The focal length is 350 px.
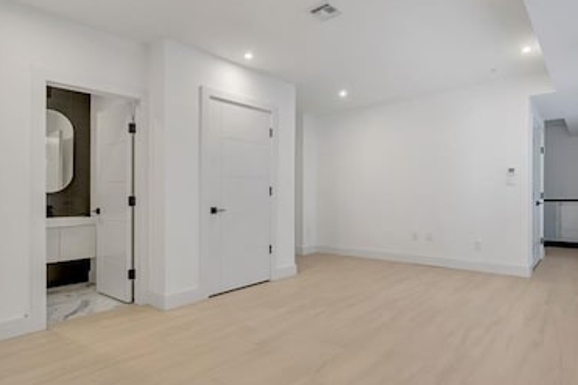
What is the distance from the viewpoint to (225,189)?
408 cm

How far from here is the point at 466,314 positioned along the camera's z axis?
3.03 m

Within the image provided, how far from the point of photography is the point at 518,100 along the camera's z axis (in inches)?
174

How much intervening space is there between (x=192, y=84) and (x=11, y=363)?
2.74 meters

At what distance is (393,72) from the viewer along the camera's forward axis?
4.40 metres

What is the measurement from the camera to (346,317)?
308cm

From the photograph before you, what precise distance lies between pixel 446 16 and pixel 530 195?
9.11 feet

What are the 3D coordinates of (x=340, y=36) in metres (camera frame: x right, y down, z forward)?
(0.53, -1.51, 3.42)

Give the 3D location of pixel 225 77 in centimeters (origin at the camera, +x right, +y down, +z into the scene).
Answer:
(-69, -130, 411)

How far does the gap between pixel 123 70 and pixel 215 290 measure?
2.40m

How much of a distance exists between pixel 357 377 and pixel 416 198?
391 cm

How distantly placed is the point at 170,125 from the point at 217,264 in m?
1.54

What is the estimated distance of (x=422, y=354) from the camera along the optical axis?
89.9 inches

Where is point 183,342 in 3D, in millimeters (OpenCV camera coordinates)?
(-762, 1113, 2667)

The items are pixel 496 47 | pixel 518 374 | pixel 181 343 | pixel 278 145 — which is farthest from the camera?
pixel 278 145

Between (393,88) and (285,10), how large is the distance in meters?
2.62

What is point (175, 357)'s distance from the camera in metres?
2.41

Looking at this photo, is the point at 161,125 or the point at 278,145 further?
the point at 278,145

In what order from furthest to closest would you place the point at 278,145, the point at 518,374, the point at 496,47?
the point at 278,145
the point at 496,47
the point at 518,374

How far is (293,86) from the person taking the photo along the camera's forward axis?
4.95m

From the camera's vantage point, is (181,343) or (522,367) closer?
(522,367)

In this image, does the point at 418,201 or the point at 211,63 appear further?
the point at 418,201

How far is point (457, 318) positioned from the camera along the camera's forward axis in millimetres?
2926
